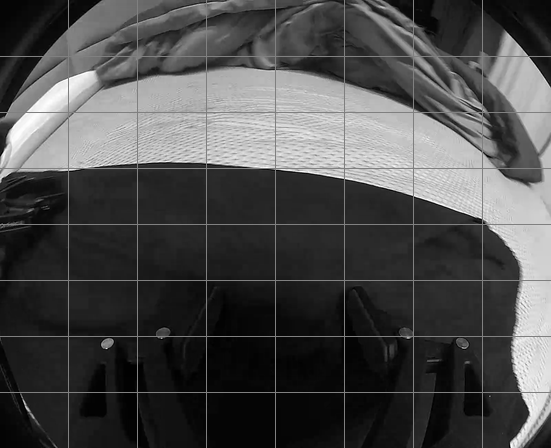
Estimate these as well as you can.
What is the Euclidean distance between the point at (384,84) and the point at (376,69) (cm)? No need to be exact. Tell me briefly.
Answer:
About 5 cm, straight-line.
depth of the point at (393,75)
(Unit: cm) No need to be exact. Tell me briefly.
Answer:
Approximately 36 cm.
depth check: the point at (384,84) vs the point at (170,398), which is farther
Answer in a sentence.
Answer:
That's the point at (384,84).
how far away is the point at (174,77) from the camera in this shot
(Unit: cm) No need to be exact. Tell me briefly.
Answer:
About 37 cm.
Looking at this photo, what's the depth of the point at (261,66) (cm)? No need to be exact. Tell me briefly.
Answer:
Roughly 41 cm.
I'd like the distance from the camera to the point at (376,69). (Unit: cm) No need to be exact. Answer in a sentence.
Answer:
Its depth is about 38 cm.
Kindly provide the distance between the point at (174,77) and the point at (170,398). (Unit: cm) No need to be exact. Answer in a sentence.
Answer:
It comes to 61 cm.
